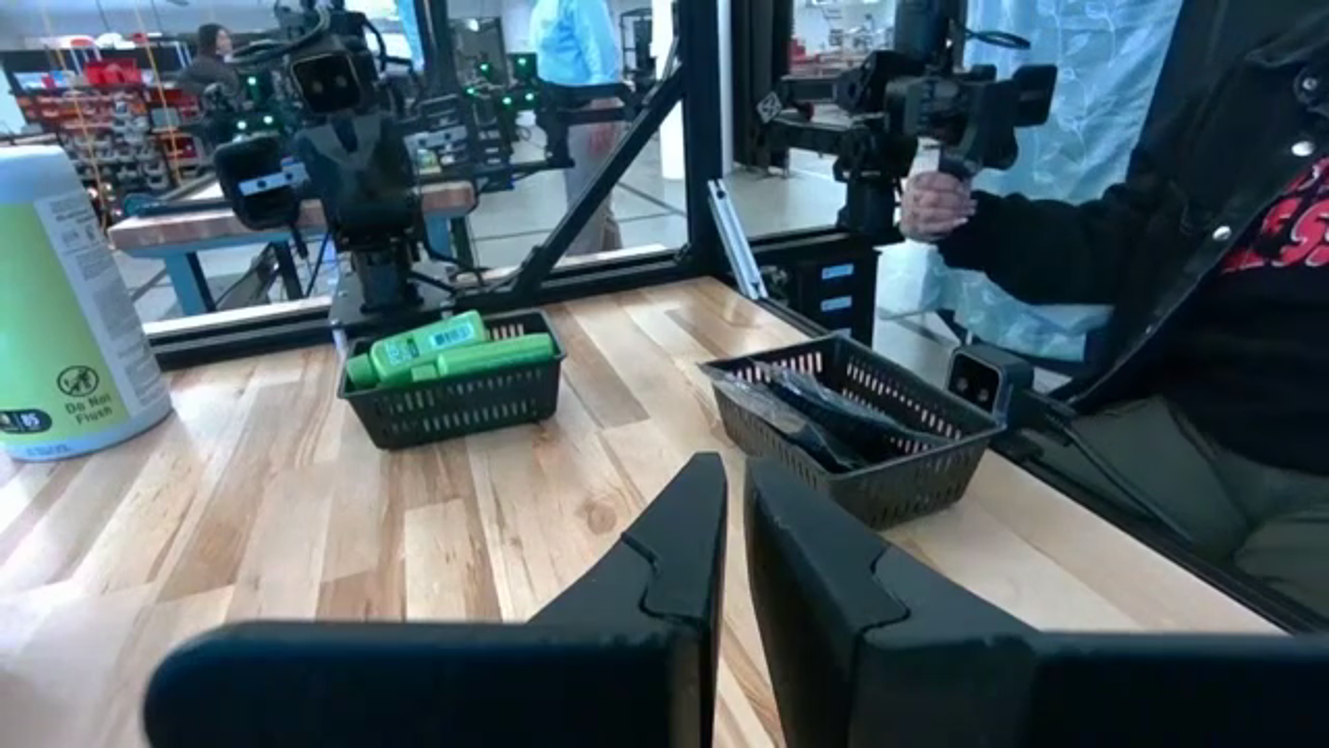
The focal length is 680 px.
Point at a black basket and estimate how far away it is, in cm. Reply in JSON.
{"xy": [430, 412], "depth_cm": 48.0}
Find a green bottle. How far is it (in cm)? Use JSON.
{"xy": [403, 352], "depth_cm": 48.1}
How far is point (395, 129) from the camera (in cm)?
52.3
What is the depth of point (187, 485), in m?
0.462
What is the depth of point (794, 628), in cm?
7.6
